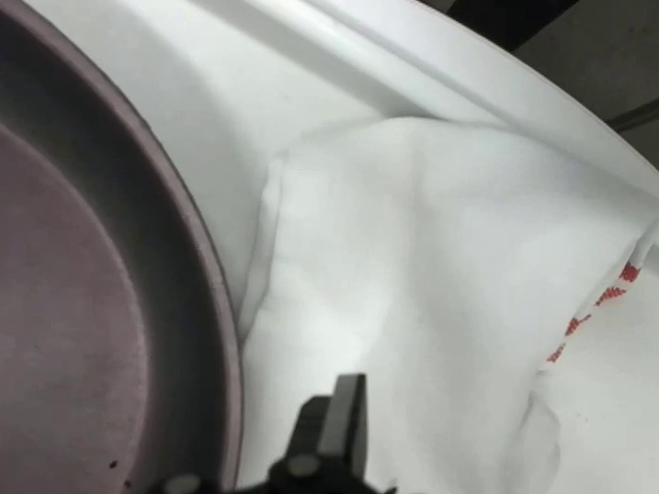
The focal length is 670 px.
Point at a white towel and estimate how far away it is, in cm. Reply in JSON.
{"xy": [447, 243], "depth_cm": 29.6}
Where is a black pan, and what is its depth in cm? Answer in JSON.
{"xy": [39, 379], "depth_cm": 27.5}
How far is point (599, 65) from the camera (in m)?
1.19
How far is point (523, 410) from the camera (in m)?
0.30
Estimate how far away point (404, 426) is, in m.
0.30
